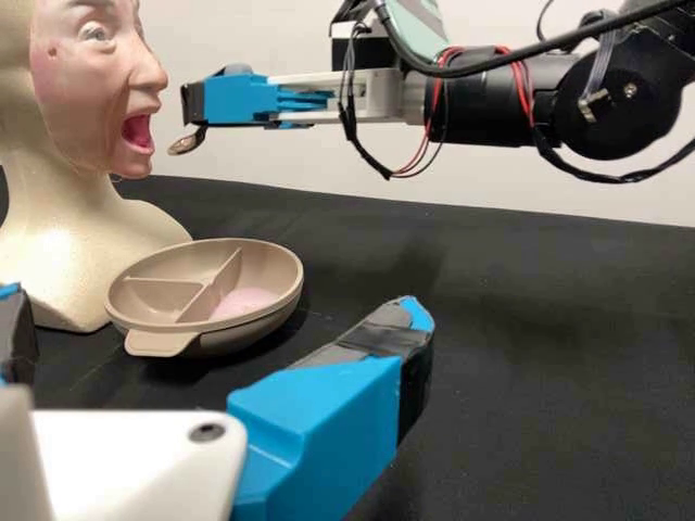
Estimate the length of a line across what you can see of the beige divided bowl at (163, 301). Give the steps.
Real size: about 15.4 cm
Opposite edges: (106, 300), (298, 295)
Size in the image = sqrt((298 - 106)^2 + (300 - 295)^2) = 192 px
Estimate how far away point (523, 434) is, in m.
0.317
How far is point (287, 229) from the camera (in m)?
0.620
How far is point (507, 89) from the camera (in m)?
0.298
